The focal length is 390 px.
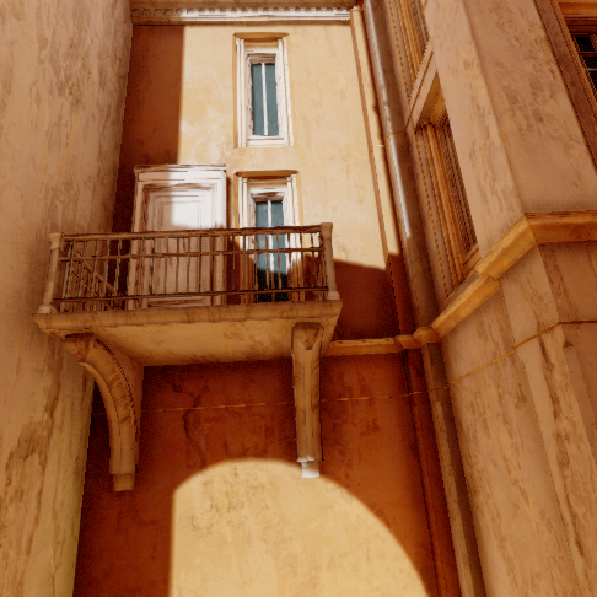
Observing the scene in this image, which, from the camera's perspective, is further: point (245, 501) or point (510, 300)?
point (245, 501)

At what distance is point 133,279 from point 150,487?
10.9 feet

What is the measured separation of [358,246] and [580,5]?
423 centimetres

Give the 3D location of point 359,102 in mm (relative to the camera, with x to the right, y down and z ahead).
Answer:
(1300, -4111, 8757)

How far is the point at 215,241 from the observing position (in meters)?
7.03

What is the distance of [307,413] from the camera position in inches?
219

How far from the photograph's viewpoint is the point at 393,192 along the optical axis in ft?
24.4

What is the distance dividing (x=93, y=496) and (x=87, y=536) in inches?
20.2

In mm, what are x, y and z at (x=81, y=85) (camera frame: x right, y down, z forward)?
(-3605, -3502, 6945)

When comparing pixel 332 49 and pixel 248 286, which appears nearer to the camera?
pixel 248 286

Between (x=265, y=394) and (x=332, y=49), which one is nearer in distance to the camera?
(x=265, y=394)

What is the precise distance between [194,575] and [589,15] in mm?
9019

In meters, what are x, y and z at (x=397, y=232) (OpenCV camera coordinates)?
(1.77, -1.14, 7.14)

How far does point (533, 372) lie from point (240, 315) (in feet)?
10.1

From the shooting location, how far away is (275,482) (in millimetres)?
5643

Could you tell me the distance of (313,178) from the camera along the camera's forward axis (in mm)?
7941

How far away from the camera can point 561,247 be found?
11.2ft

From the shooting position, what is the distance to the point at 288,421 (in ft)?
19.7

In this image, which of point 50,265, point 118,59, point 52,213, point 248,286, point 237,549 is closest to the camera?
point 50,265

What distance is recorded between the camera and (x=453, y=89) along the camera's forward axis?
4.85 meters

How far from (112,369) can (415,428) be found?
14.6 ft

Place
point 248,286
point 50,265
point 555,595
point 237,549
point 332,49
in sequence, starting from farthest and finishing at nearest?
1. point 332,49
2. point 248,286
3. point 237,549
4. point 50,265
5. point 555,595

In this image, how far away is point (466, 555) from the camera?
489 centimetres
